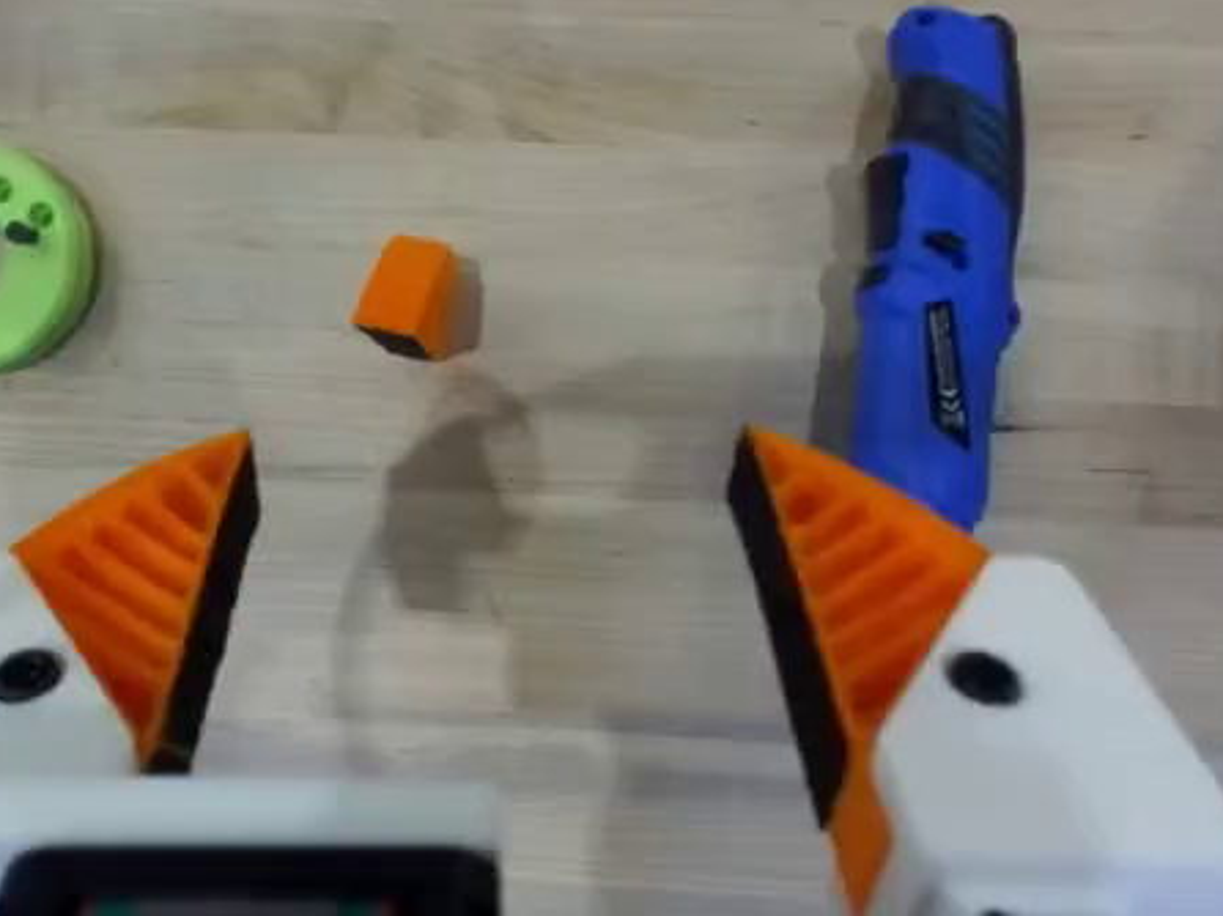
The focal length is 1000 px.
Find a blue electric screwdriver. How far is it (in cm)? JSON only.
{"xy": [936, 300], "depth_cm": 34.3}
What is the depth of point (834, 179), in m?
0.388
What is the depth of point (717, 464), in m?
0.384
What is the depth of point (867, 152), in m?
0.389
